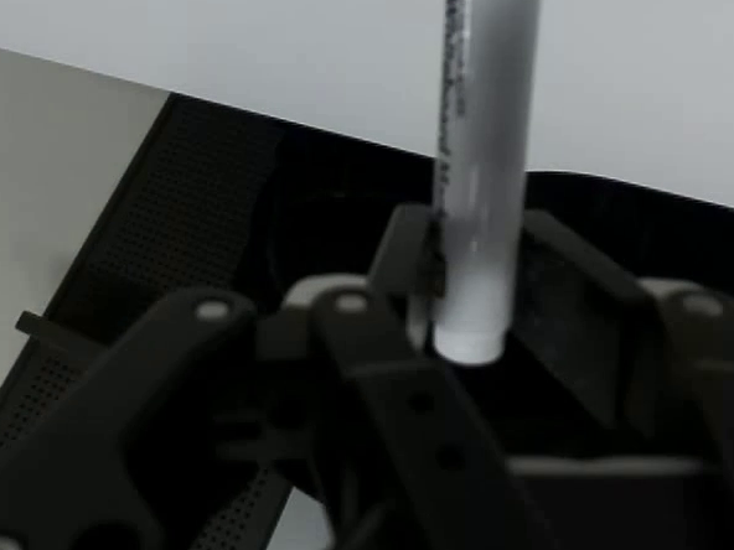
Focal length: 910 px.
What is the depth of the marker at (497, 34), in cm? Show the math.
Physical size ≈ 1.4 cm
Edge pixels: (444, 29), (535, 38)
Size in the image = √((535 − 444)² + (38 − 29)²) = 91 px
Depth = focal length × physical size ÷ size in the image = 910 × 1.4 ÷ 91 = 14.0 cm
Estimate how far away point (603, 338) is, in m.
0.127
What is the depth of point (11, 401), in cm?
95.1
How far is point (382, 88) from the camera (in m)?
0.544
